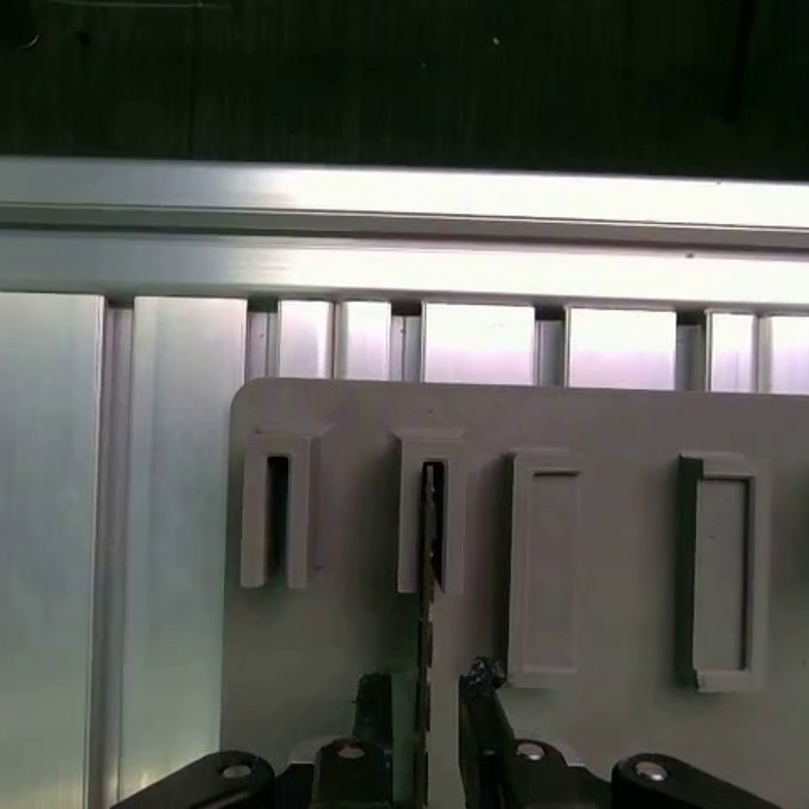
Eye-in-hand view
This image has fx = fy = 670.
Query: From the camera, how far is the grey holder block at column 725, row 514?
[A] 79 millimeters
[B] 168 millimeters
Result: B
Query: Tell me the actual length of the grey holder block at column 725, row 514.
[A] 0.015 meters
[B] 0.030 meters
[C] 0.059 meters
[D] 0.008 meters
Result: C
